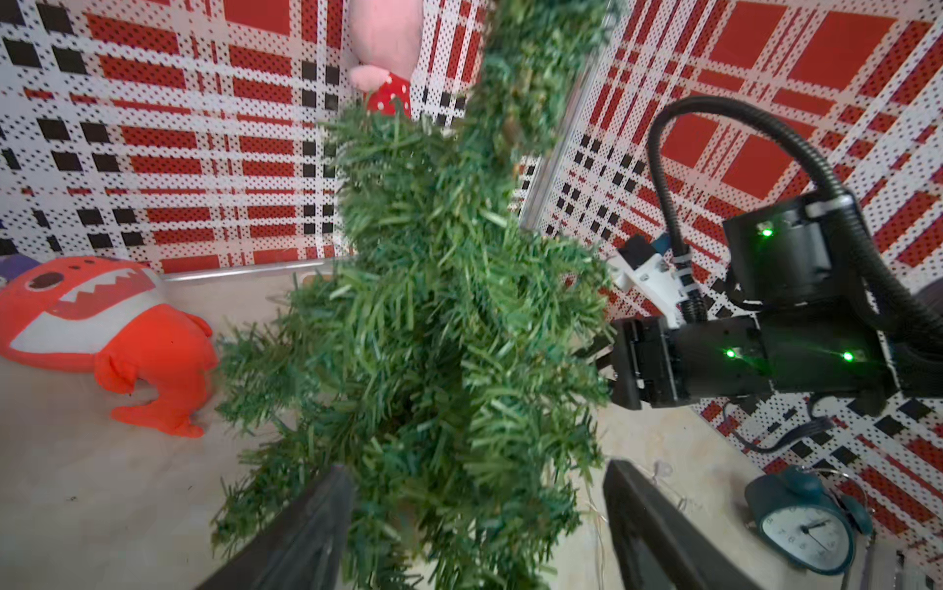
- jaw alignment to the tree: 3.5cm to the left and 0.8cm up
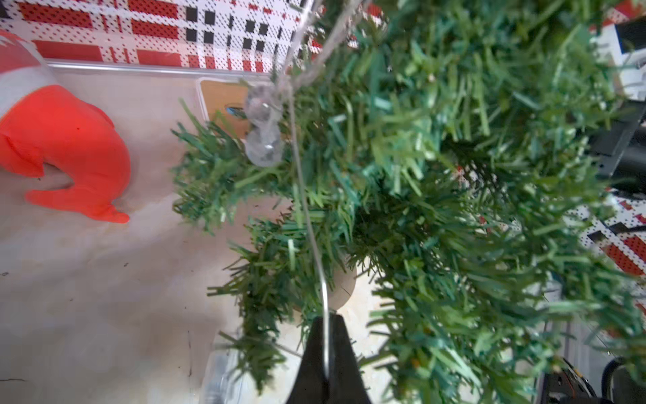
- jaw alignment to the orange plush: 24.0cm to the left and 5.2cm up
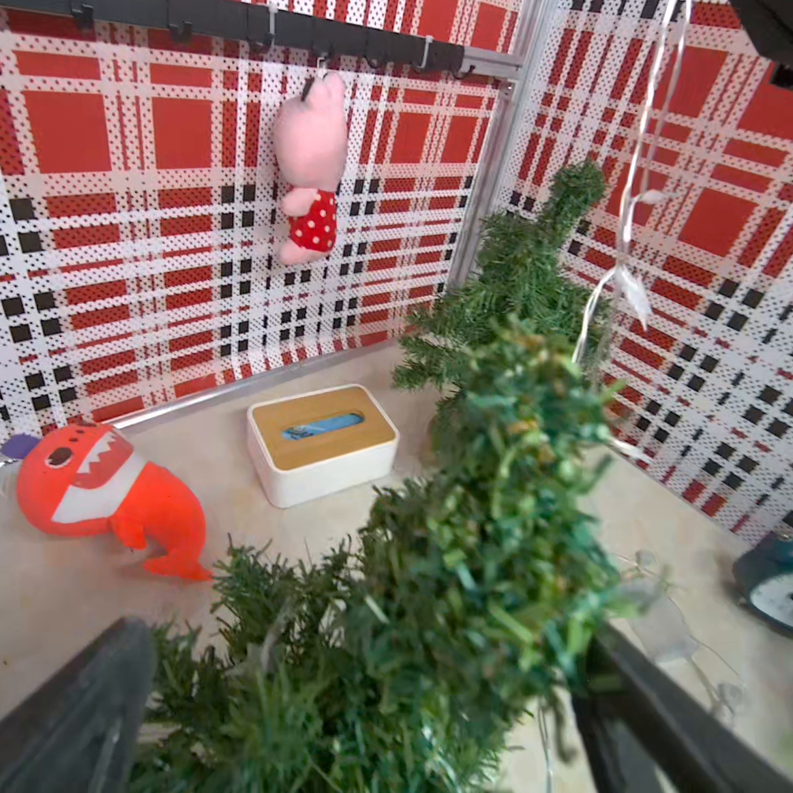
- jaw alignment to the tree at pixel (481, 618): 2.4cm to the right and 1.1cm up
